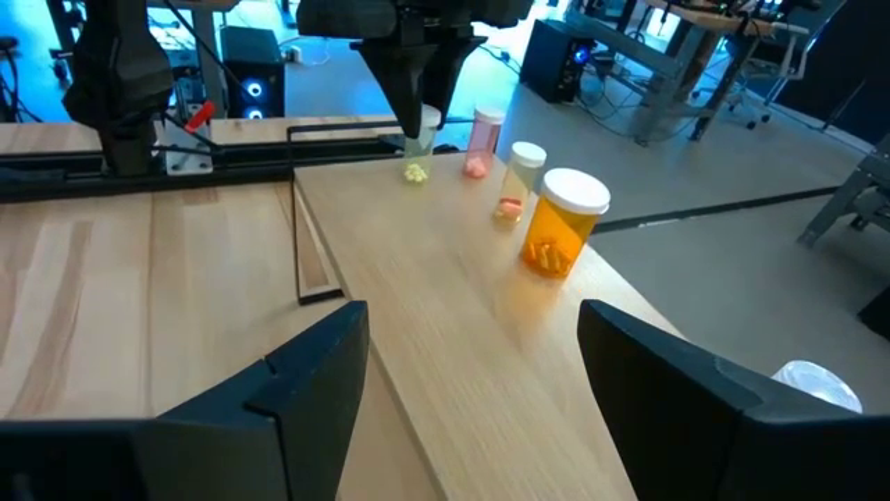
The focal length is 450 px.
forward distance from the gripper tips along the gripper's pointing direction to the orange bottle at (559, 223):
7.4 inches.
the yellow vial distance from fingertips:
11.3 inches.
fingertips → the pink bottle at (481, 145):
12.2 inches.
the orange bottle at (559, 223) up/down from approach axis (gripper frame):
1.4 inches down.
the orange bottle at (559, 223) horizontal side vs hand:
Right.
